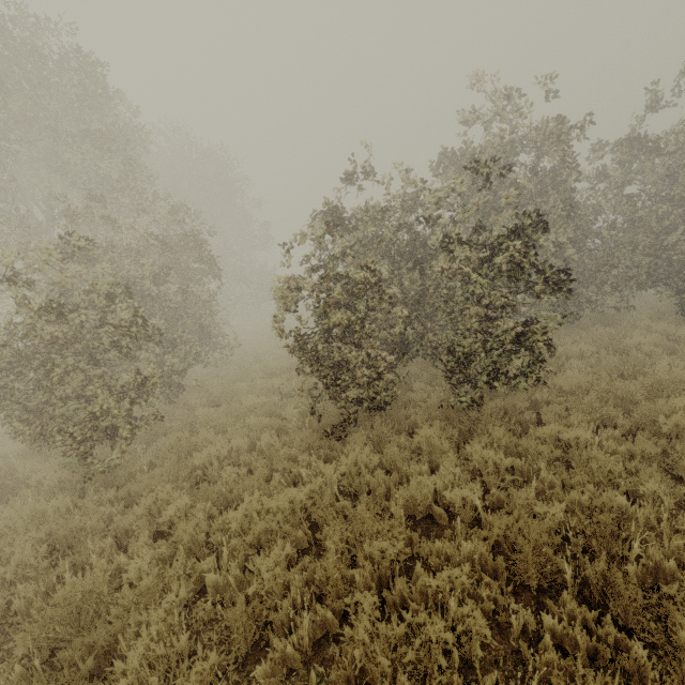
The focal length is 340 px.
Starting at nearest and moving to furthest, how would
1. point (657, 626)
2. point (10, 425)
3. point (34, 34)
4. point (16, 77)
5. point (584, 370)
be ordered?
point (657, 626), point (10, 425), point (584, 370), point (16, 77), point (34, 34)

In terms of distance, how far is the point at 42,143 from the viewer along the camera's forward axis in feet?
33.4

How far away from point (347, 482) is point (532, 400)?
172 inches

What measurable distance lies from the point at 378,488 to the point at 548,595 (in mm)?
2158

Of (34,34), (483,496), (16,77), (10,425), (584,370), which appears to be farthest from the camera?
(34,34)

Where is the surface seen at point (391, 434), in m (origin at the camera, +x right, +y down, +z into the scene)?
(0.90, 1.68, 6.30)

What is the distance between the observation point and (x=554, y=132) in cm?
844

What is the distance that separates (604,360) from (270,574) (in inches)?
331

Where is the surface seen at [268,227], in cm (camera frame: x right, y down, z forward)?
(-658, -1017, 3028)

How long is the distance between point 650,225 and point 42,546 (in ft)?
52.9

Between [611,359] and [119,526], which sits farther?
[611,359]

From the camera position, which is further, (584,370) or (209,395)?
(209,395)

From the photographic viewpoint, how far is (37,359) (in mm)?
6379

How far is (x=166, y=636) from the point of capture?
129 inches

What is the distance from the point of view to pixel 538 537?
11.2 feet

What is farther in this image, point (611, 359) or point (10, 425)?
point (611, 359)

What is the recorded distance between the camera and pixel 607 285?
1138 cm

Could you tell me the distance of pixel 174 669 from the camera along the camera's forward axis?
3025 mm

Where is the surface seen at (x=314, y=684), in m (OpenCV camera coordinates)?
(-0.22, 2.69, 2.70)

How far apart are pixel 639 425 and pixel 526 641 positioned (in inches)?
169

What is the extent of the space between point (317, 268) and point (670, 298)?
36.3 feet

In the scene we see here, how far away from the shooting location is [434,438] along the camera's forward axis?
5855 mm

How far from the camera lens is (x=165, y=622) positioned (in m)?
3.21
